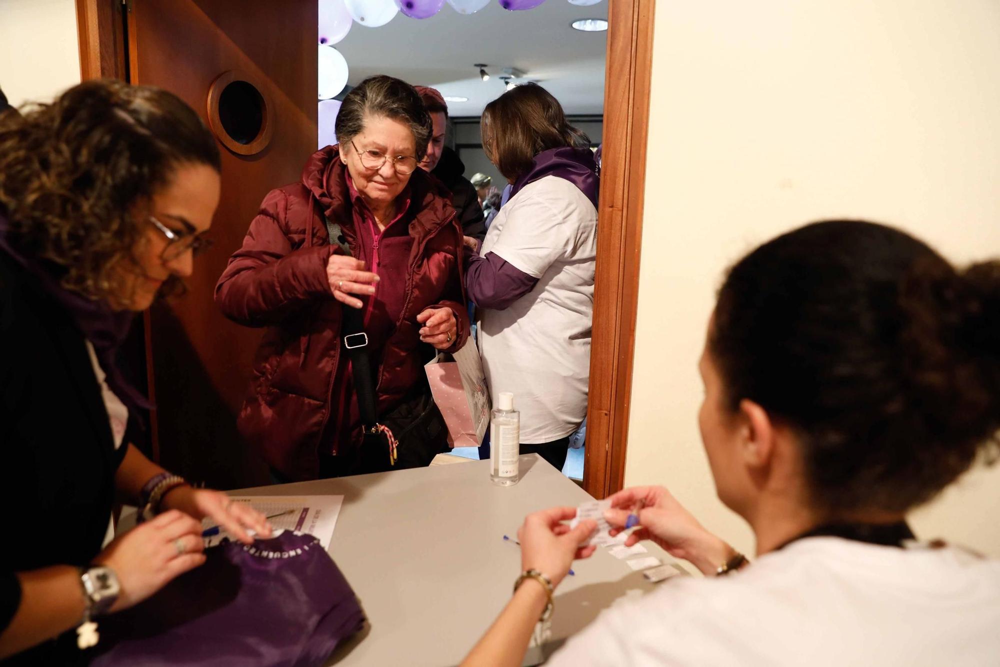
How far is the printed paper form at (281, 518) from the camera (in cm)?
125.3
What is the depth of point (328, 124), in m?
4.441
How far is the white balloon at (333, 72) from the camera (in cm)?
434.4
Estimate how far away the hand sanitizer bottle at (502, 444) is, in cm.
139.6
